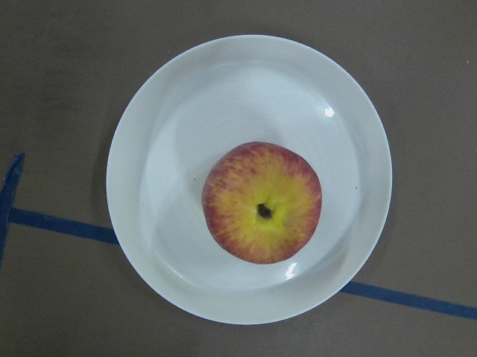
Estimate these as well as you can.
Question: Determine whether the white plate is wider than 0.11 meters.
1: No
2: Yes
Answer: 2

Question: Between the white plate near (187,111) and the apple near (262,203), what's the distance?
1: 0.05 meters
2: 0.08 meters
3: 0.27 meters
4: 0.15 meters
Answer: 2

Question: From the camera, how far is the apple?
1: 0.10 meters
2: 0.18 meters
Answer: 2

